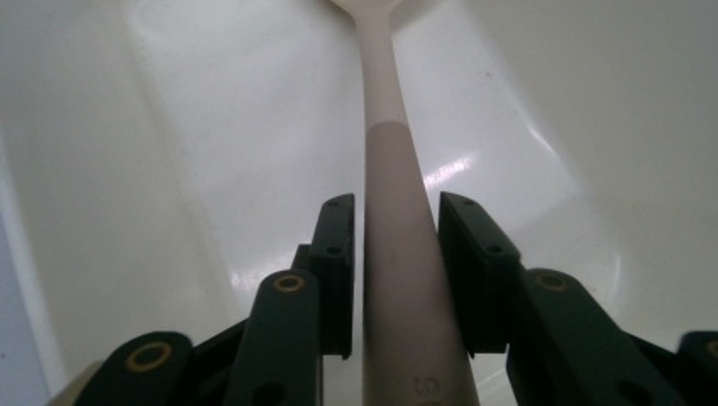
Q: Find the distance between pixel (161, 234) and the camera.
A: 15.6 cm, roughly.
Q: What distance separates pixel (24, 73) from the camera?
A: About 17.3 cm from the camera.
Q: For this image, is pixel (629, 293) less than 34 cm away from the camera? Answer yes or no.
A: yes
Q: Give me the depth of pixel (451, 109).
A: I'd estimate 19.4 cm.
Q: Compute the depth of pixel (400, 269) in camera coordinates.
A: About 8.2 cm.
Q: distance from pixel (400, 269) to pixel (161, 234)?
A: 11.9 cm
